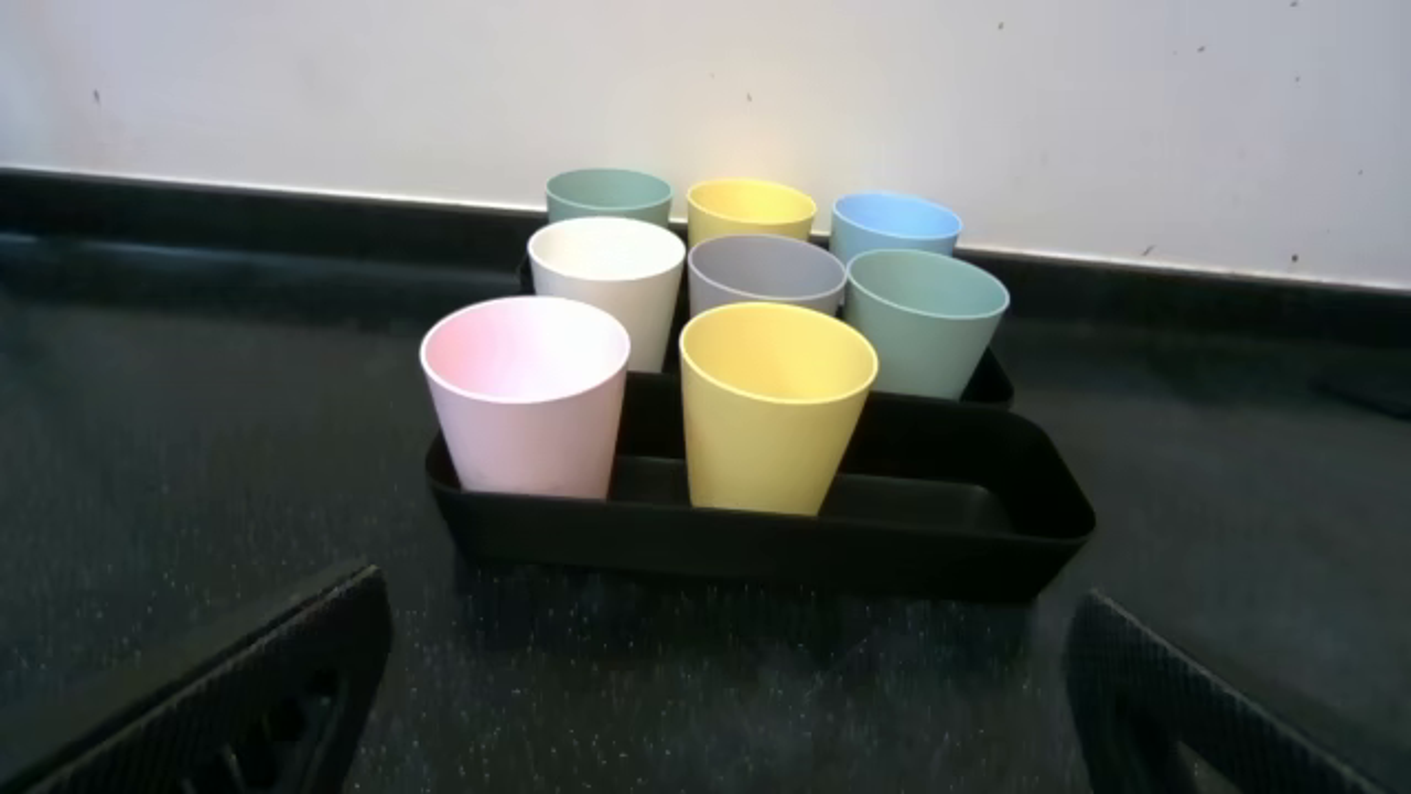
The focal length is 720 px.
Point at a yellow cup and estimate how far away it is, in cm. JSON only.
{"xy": [777, 409], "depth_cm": 25.1}
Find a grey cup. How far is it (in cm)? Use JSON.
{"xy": [766, 274], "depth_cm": 37.9}
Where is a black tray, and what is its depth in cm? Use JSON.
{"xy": [772, 541], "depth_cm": 27.7}
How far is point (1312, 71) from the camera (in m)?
0.42
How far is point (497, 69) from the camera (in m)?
0.47
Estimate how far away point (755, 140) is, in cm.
47.6
